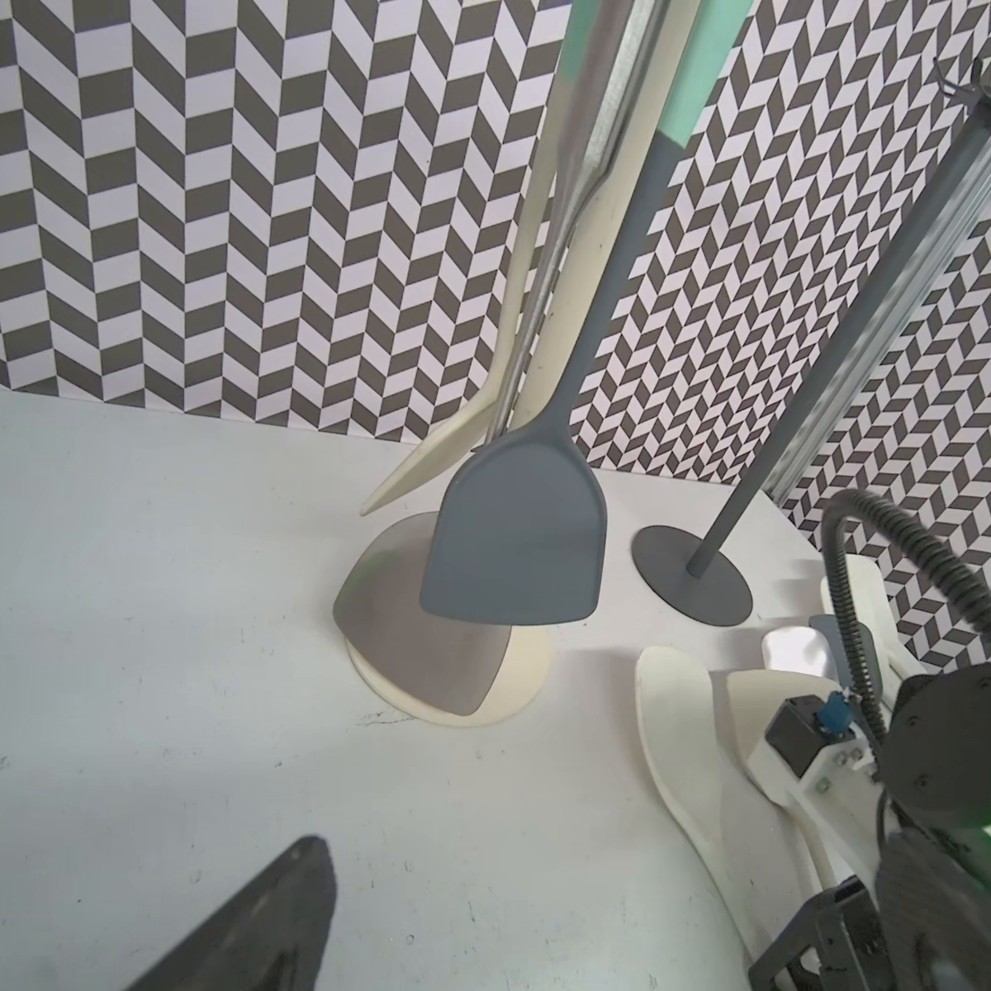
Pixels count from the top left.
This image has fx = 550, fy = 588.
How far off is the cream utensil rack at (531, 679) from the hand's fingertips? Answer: 300 mm
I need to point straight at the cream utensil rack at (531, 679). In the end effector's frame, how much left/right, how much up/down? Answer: 29 mm left; 178 mm down
